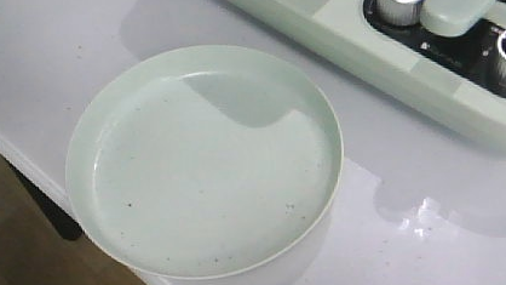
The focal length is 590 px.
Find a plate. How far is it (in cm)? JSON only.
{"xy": [205, 158], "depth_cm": 41.6}
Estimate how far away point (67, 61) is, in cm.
47.3
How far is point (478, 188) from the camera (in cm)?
40.4
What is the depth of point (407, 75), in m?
0.379
